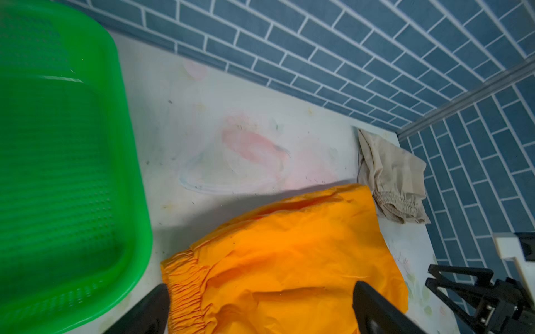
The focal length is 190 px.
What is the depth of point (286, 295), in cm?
33.8
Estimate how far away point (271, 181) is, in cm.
43.7
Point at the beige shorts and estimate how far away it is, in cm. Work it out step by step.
Pixel: (393, 176)
Edges: (393, 222), (394, 144)
Size in pixels = √((394 - 393)² + (222 - 144)²) = 78 px
True size ≈ 25.7 cm
Depth = focal length × true size / size in pixels = 190 × 25.7 / 78 = 62.6 cm
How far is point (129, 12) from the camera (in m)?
0.351
